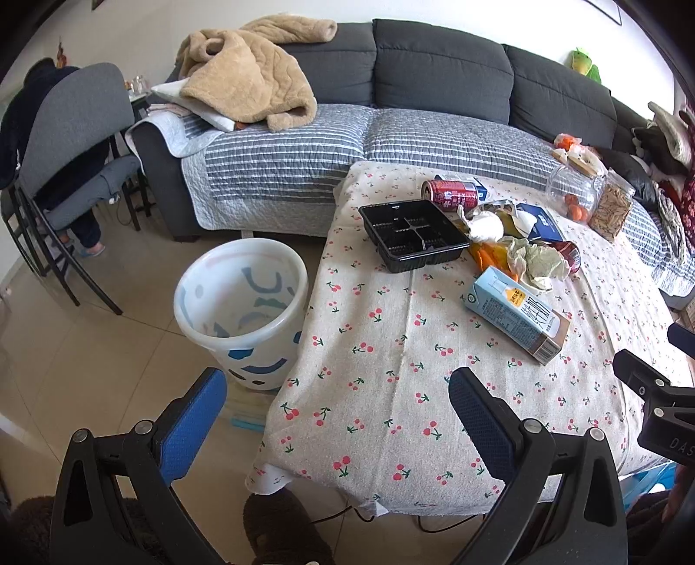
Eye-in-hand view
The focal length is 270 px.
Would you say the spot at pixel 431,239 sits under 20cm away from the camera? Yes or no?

no

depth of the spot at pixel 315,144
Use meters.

I'd say 0.57m.

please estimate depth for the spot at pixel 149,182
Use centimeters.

71cm from the camera.

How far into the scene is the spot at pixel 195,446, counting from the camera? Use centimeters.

It's about 7cm away.

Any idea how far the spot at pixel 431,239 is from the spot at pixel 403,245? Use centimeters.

Somewhere around 4cm.

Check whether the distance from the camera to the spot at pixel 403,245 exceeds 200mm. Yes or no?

yes

